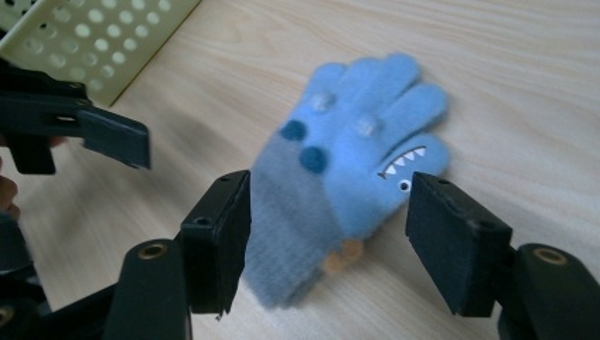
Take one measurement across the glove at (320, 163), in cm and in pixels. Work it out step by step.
True size: about 7.3 cm
Edge pixels: (282, 126), (380, 223)
Apparent size = sqrt((380 - 282)^2 + (223 - 126)^2) = 138 px
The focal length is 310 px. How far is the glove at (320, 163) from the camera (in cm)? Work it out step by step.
Distance = focal length * true size / apparent size = 310 * 7.3 / 138 = 16.4 cm
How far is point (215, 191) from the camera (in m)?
0.086
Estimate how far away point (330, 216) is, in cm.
14.4
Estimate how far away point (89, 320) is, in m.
0.061
